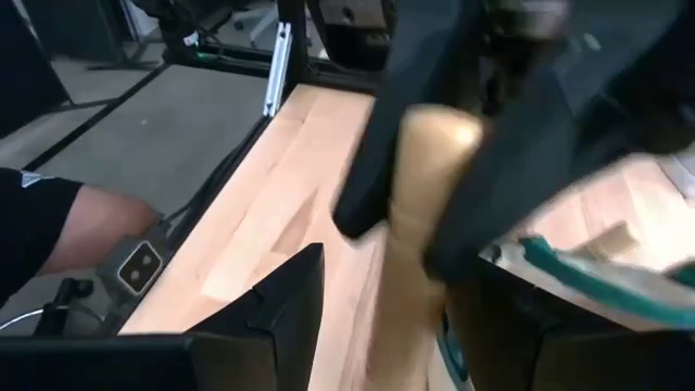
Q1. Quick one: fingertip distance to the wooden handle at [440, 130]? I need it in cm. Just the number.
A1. 5

